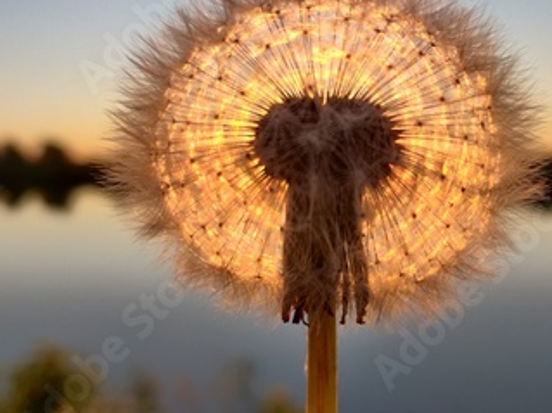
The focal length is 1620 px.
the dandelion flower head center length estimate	0.6 inches
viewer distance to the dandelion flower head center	6.5 inches
